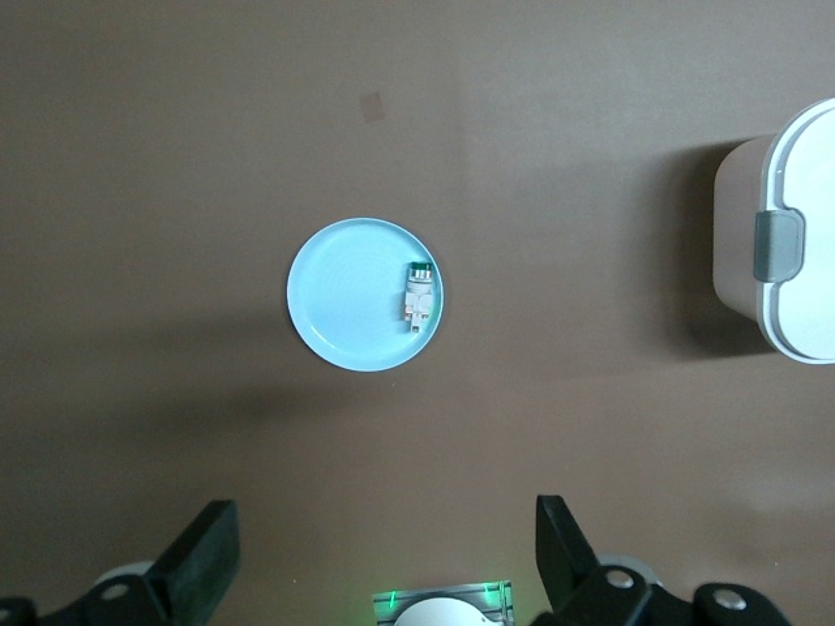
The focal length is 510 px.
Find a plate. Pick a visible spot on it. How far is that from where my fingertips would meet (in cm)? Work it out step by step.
Where the fingertips would meet: pixel (390, 509), depth ≈ 16.4 cm
Plate: pixel (349, 273), depth ≈ 60.7 cm
Ahead = object depth - fingertip depth = 60.7 - 16.4 = 44.3 cm
Right of the fingertips ≈ -7.7 cm
Down from the fingertips ≈ -11.6 cm
Distance = √(ahead² + right² + down²) = √(44.3² + (-7.7)² + (-11.6)²) = 46.4 cm
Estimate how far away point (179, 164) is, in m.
0.58
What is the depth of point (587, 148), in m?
0.57
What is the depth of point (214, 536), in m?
0.13
